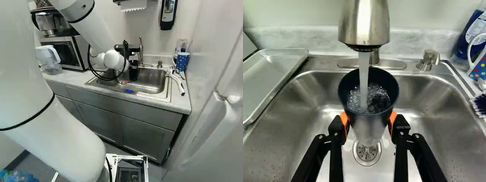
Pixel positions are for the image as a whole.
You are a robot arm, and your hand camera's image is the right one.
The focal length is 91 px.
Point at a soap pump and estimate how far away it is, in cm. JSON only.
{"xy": [428, 59], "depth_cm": 30.3}
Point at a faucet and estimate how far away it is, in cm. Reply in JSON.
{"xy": [364, 27], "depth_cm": 7.5}
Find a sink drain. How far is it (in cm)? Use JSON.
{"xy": [366, 152], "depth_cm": 35.3}
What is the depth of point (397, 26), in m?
0.335
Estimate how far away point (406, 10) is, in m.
0.299
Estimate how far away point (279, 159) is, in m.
0.257
